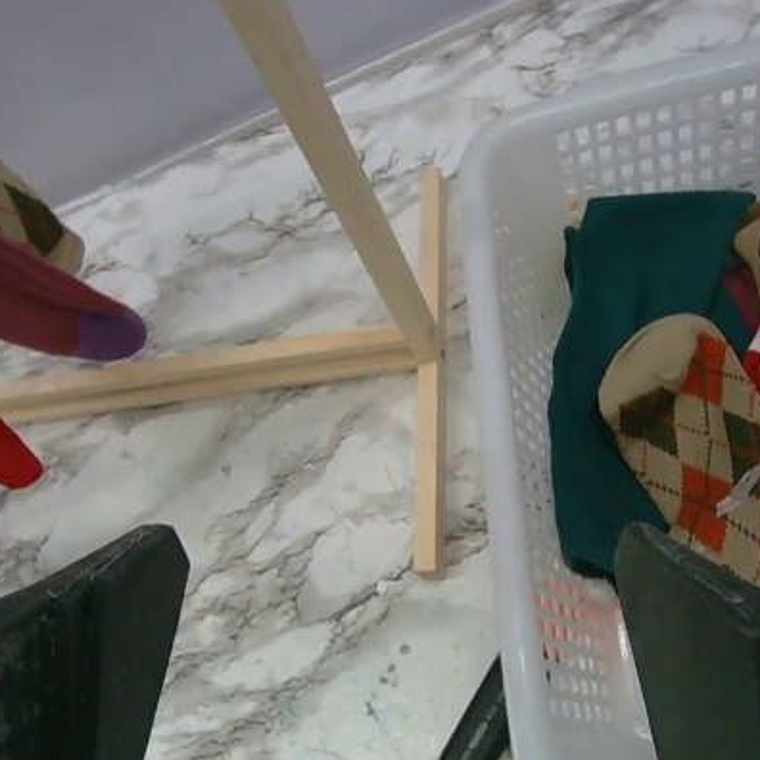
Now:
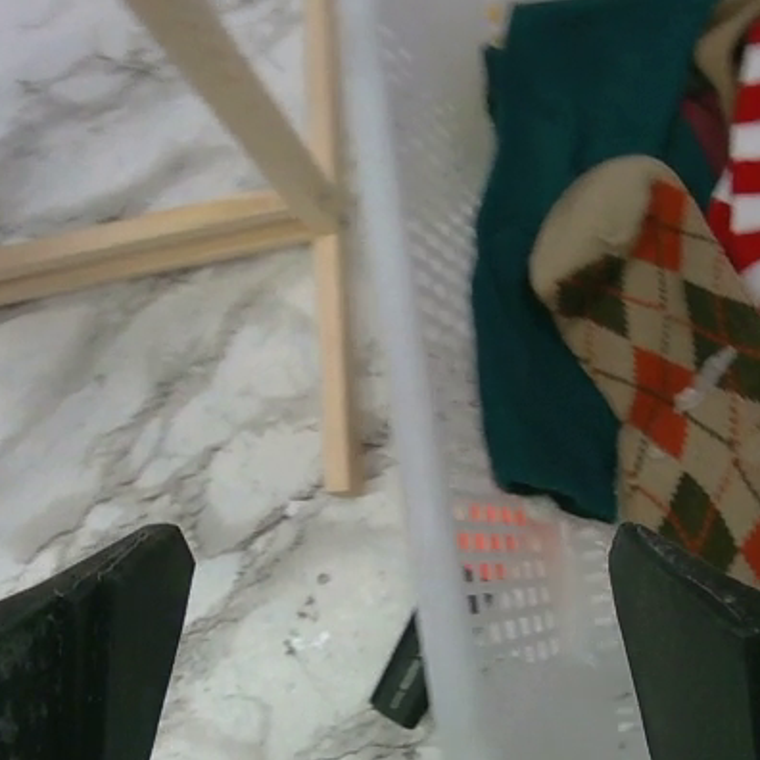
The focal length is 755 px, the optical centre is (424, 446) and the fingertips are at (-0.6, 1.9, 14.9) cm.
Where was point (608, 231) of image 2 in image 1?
[662, 370]
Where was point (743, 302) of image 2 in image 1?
out of view
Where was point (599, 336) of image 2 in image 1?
[653, 454]
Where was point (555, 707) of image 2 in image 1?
[609, 756]
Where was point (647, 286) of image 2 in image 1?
[694, 416]
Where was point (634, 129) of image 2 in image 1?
[684, 295]
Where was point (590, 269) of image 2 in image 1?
[646, 398]
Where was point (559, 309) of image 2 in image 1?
[621, 430]
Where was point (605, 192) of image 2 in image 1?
[660, 340]
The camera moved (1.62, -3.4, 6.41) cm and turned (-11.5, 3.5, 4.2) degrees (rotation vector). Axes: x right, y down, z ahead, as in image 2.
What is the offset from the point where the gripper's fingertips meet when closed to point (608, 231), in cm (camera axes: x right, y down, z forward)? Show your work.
In image 1: (662, 370)
Lens distortion: small
Without the rotation = (662, 370) rotated by (11.5, -3.5, -4.2) degrees = (609, 198)
Shift in y = 198 - 231 = -33 px
Pixels from centre = 198 - 446 = -248 px
Depth = (focal length * move down - pixels from centre * move ahead) / shift = (755 * (-3.4) - (-248) * 6.41) / (-33) = (-2567 - (-1589.68)) / (-33) = -977.32 / (-33) = 29.6 cm
Right of the camera = (x - centre x) * depth / focal length = (608 - 424) * 29.6 / 755 = 7.2 cm
Down from the camera = (y - centre y) * depth / focal length = (231 - 446) * 29.6 / 755 = -8.4 cm
Offset = (right, down, depth) - fingertips = (7.2, -8.4, 29.6) - (-0.6, 1.9, 14.9) = (7.8, -10.3, 14.7) cm
Would closing now pinch that exact spot? no
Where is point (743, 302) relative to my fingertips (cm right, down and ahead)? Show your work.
In image 1: out of view, so can't triangulate
Depth ~ 27.0 cm
Right of the camera = (x - centre x) * depth / focal length = (743 - 424) * 27.0 / 755 = 11.4 cm
Down from the camera = (y - centre y) * depth / focal length = (302 - 446) * 27.0 / 755 = -5.1 cm
Offset = (right, down, depth) - fingertips = (11.4, -5.1, 27.0) - (-0.6, 1.9, 14.9) = (12.0, -7.0, 12.1) cm
Would closing now pinch that exact spot? no
